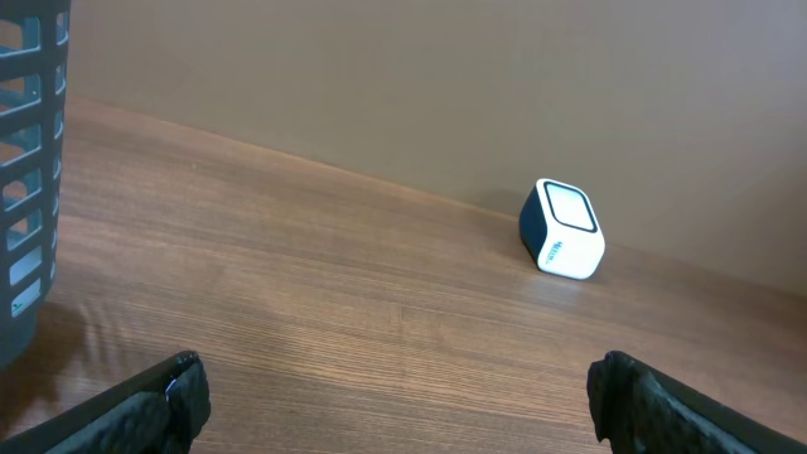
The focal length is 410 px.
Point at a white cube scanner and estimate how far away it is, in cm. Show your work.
Position in the image: (561, 232)
Endpoints: (520, 218), (603, 240)
Size in pixels = sqrt((603 - 520)^2 + (240 - 218)^2) = 86 px
Real size: about 11.3 cm
Distance from the camera = focal length * real size / size in pixels = 410 * 11.3 / 86 = 53.9 cm
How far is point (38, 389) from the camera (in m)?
0.23
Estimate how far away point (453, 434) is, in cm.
29.2
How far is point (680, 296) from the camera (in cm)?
61.8
